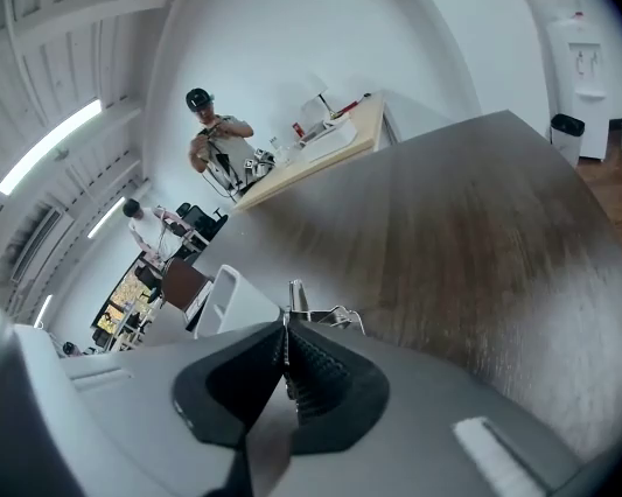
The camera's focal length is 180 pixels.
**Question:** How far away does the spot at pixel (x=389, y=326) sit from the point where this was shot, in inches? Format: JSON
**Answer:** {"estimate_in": 6.6}

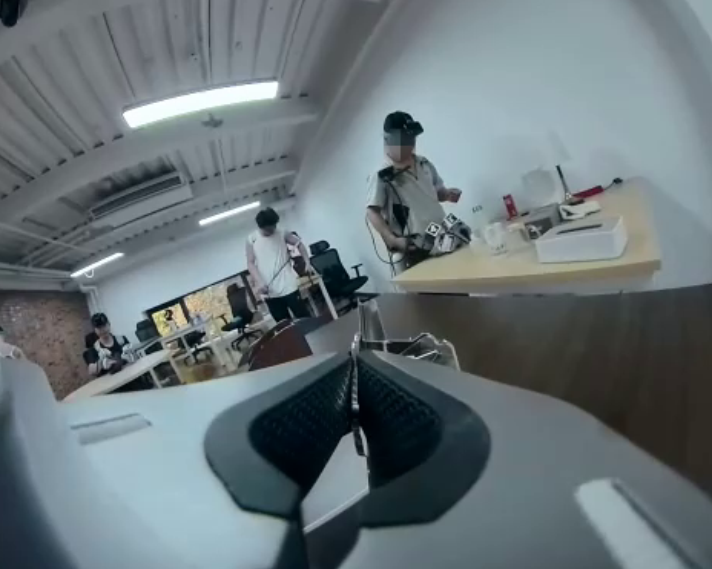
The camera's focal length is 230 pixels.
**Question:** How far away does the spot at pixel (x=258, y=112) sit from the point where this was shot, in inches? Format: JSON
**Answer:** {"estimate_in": 85.5}

